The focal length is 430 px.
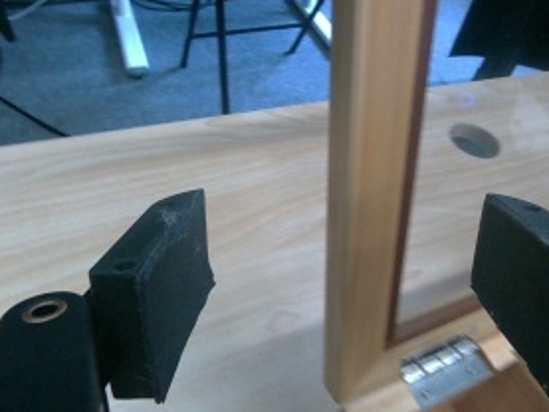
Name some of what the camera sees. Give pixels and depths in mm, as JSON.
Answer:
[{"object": "small metal hinge", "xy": [444, 363], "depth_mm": 170}]

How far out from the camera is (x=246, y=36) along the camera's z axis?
1601mm

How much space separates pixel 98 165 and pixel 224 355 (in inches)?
6.73

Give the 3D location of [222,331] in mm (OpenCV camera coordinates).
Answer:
(-29, 72, 247)

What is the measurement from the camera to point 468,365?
0.563 ft

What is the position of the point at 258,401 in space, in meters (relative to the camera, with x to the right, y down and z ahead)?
(-0.008, 0.102, 0.223)

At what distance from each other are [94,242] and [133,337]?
223mm

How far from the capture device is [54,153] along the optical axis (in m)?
0.32

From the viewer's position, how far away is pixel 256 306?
0.850 ft

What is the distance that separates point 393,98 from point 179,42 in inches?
62.62

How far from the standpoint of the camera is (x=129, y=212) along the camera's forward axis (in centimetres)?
29.5

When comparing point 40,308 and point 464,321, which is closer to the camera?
point 40,308

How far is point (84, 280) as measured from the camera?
0.851 feet

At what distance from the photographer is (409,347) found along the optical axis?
0.528 feet

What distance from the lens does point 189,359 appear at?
23.5cm

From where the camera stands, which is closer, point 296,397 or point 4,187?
point 296,397

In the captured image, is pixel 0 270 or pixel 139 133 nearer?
pixel 0 270

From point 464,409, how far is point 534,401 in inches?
2.01
